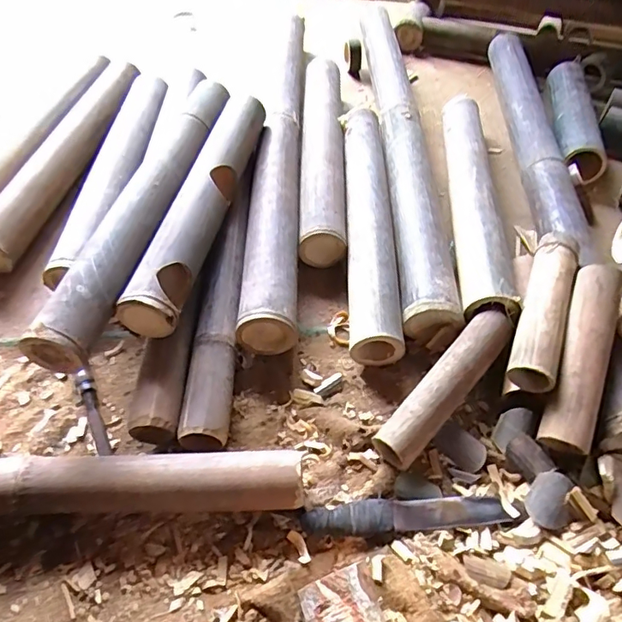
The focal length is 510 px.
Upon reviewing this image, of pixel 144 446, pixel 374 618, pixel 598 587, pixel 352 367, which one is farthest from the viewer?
pixel 352 367

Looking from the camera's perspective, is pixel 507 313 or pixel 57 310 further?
pixel 507 313

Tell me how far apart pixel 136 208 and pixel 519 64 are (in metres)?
0.86

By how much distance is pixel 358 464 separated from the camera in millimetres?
613

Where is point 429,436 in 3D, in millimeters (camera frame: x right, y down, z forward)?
(140, 148, 600)

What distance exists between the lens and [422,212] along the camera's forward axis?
77.9 centimetres

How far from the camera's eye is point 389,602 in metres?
0.52

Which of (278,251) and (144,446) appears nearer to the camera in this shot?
(144,446)

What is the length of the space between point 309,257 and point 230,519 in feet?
1.29

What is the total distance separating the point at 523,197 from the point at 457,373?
46.2cm

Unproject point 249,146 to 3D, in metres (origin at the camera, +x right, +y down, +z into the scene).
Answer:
(-0.102, -0.275, 0.849)

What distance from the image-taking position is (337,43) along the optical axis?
1.19 metres

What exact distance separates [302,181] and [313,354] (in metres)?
0.31

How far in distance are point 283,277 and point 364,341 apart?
142mm

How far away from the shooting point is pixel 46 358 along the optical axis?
1.908 feet

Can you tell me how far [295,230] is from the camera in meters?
0.77

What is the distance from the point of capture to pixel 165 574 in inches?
21.32

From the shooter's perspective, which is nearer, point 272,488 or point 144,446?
point 272,488

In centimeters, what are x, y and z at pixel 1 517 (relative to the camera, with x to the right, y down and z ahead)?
(-34.6, 23.1, 56.6)

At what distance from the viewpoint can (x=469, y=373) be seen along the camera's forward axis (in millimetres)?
624

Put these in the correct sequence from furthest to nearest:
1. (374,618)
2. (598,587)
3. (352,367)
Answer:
(352,367), (598,587), (374,618)

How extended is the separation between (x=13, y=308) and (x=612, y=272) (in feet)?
2.72

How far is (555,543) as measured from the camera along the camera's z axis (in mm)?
548
